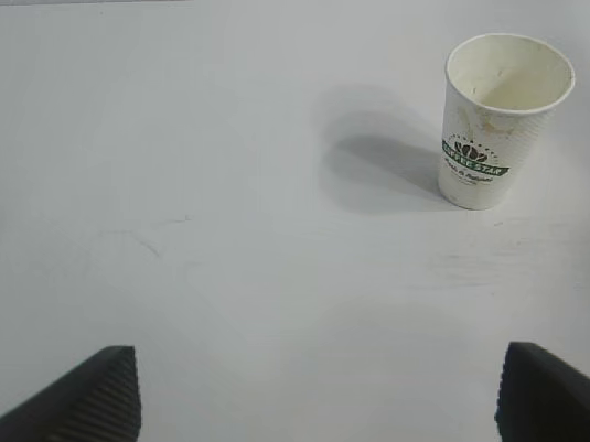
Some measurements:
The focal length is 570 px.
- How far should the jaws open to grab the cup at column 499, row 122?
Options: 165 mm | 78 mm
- 78 mm
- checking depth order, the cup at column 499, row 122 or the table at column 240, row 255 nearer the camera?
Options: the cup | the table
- the cup
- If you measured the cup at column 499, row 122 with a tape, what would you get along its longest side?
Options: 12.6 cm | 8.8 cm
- 12.6 cm
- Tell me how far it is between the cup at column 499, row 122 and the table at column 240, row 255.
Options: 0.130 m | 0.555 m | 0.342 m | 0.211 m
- 0.211 m
